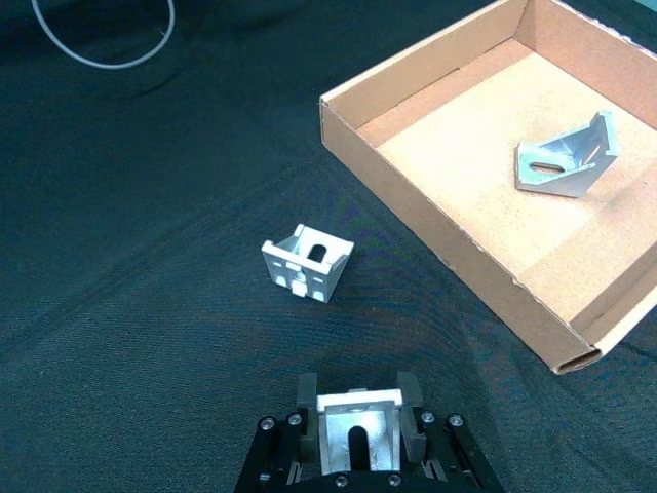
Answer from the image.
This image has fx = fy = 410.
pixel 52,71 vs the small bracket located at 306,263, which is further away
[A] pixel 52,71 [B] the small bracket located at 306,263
[A]
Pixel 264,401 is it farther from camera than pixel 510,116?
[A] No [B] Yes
[A]
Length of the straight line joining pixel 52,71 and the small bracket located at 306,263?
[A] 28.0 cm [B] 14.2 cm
[A]
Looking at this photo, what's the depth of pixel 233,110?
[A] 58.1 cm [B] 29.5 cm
[B]
